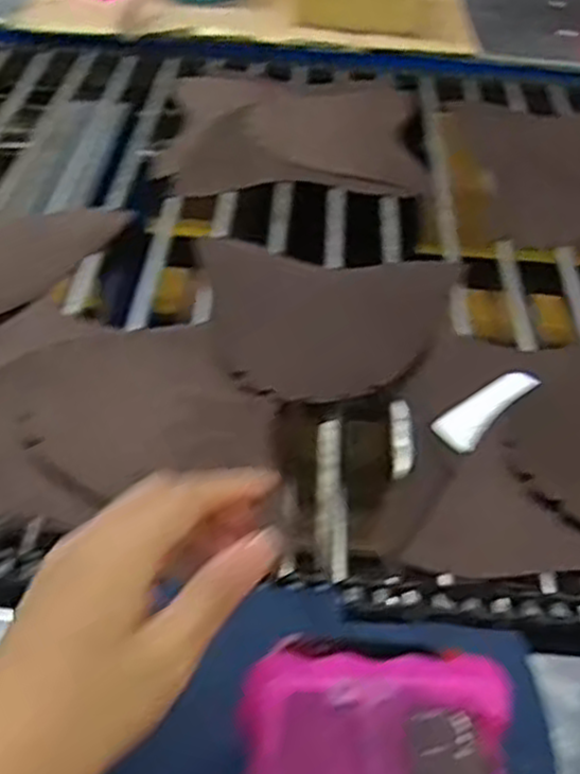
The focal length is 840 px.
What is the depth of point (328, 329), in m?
0.739
